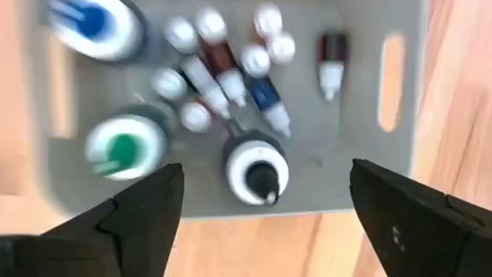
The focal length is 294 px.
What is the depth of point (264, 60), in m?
0.202
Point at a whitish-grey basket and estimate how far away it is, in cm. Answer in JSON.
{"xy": [357, 136], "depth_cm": 22.5}
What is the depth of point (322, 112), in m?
0.228
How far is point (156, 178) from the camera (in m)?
0.088
